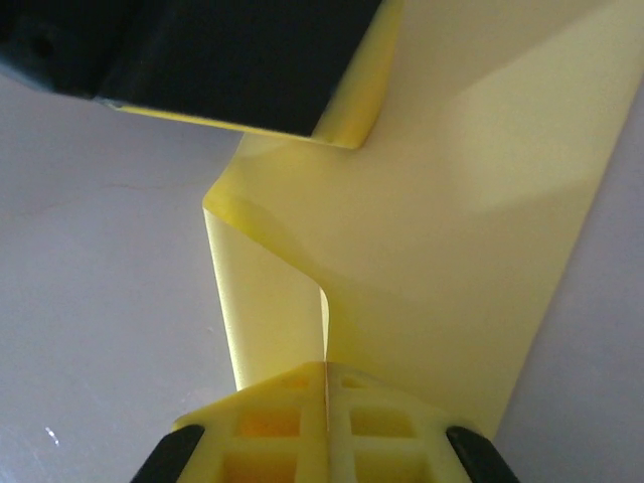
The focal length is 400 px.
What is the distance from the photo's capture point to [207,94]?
0.07m

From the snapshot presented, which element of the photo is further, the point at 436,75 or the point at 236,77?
the point at 436,75

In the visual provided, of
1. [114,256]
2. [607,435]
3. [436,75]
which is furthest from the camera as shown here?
[114,256]

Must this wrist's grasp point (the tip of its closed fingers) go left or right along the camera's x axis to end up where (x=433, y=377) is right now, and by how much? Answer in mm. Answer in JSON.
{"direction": "right", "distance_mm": 26}

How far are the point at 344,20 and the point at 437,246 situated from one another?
2.23 inches

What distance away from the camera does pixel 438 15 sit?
11.4 centimetres

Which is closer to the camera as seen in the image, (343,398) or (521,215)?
(343,398)

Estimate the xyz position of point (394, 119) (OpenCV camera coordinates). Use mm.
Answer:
(21, -35, 112)

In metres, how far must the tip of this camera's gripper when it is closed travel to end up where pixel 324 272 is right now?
0.03

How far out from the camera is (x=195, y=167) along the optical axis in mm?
134

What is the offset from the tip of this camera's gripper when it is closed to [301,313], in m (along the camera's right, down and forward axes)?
(-0.007, -0.014, 0.016)

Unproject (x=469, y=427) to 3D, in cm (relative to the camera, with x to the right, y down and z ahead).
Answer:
(2.4, 3.0, 6.4)

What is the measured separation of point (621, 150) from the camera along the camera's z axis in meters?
0.09

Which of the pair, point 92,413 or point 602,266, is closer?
point 602,266

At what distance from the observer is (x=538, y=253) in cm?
9.3

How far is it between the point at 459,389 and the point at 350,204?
55 mm

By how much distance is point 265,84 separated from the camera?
0.07 metres

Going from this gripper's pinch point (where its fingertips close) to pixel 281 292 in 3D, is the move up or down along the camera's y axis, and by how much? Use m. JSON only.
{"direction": "up", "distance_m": 0.019}

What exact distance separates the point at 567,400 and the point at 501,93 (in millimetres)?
77

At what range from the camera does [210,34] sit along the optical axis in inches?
2.47

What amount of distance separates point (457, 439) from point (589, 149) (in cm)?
7.6

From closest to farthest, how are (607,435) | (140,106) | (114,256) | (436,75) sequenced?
(140,106) → (607,435) → (436,75) → (114,256)

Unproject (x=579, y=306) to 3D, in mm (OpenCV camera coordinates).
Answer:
(59, 15, 89)

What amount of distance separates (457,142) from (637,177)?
0.04 metres

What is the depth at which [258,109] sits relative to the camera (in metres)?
0.07

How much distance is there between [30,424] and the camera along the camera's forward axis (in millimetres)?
139
